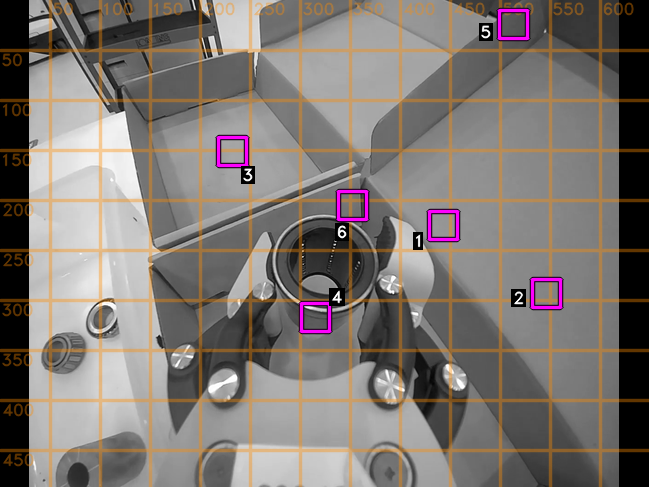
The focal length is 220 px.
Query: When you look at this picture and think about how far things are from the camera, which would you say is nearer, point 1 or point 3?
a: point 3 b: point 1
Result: b
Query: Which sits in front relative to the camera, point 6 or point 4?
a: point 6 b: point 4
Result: b
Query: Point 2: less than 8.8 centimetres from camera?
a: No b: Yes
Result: a
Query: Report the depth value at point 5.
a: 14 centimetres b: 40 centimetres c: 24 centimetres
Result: a
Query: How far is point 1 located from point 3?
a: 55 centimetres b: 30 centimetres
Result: b
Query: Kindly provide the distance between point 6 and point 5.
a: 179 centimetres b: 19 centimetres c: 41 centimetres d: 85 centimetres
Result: b
